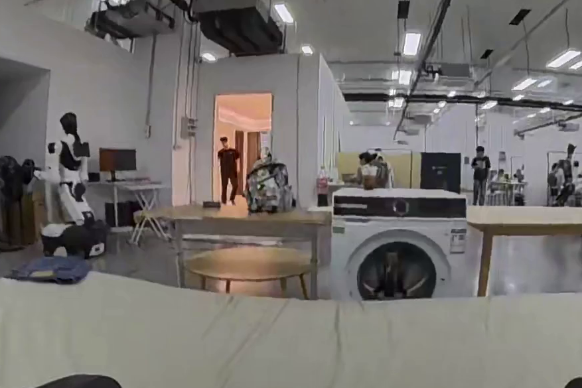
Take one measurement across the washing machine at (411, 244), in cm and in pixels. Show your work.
Actual size ≈ 57.9 cm
Opposite edges: (332, 244), (465, 244)
Size in the image = 465 - 332 = 133 px
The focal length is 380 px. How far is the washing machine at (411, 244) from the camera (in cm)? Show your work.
Depth = focal length · actual size / size in the image = 380 · 57.9 / 133 = 165.4 cm
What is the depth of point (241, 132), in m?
7.135
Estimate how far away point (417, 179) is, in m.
8.004
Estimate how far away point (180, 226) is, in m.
1.805
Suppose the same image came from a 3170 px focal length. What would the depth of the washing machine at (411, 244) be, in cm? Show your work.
Depth = focal length · actual size / size in the image = 3170 · 57.9 / 133 = 1380.0 cm
